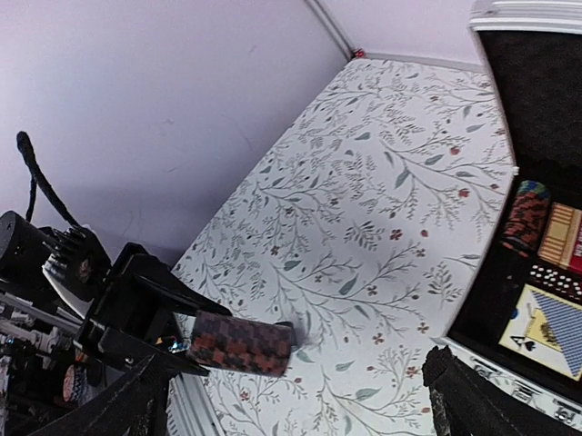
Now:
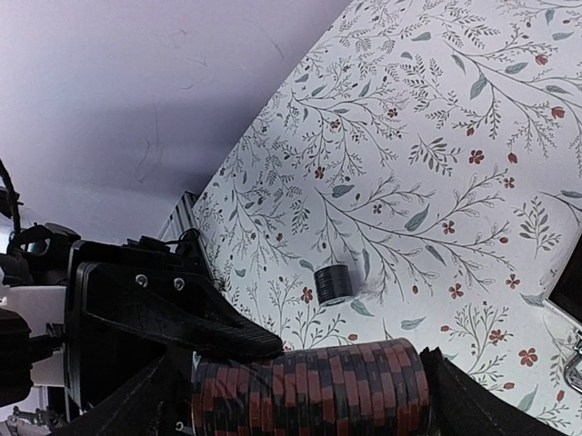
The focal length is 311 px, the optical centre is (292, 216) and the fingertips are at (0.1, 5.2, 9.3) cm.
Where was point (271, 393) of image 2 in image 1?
[224, 352]
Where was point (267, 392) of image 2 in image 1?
[222, 352]
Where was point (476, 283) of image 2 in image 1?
[394, 332]
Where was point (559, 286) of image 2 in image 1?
[455, 326]
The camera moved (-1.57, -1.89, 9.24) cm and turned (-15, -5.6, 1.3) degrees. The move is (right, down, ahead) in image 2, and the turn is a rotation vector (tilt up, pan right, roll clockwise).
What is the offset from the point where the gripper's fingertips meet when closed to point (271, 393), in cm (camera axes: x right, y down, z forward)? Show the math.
Same point in image 1: (224, 352)
Lens distortion: noticeable, but triangulation still works here
Corrected for the turn = (224, 352) rotated by (15, 5.6, -1.3) degrees = (261, 263)
Shift in y = 263 - 393 = -130 px
Pixels from centre = 263 - 216 = 47 px
Depth = (focal length * move down - pixels from centre * move ahead) / shift = (311 * (-1.89) - 47 * 9.24) / (-130) = (-587.79 - 434.28) / (-130) = -1022.07 / (-130) = 7.9 cm
Right of the camera ≈ -0.6 cm
Down from the camera ≈ 5.1 cm
Offset = (right, down, depth) - fingertips = (-0.6, 5.1, 7.9) - (0.1, 5.2, 9.3) = (-0.7, -0.1, -1.4) cm
Between the fingers? yes
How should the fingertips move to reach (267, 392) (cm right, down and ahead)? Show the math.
Same point in image 1: (222, 352)
Lens distortion: noticeable, but triangulation still works here
Corrected for the turn = (222, 352) rotated by (15, 5.6, -1.3) degrees = (259, 263)
Shift in y = 263 - 392 = -129 px
Pixels from centre = 263 - 216 = 47 px
Depth = (focal length * move down - pixels from centre * move ahead) / shift = (311 * (-1.89) - 47 * 9.24) / (-129) = (-587.79 - 434.28) / (-129) = -1022.07 / (-129) = 7.9 cm
Right of the camera ≈ -0.7 cm
Down from the camera ≈ 5.1 cm
Offset = (right, down, depth) - fingertips = (-0.7, 5.1, 7.9) - (0.1, 5.2, 9.3) = (-0.8, -0.1, -1.4) cm
Between the fingers? yes
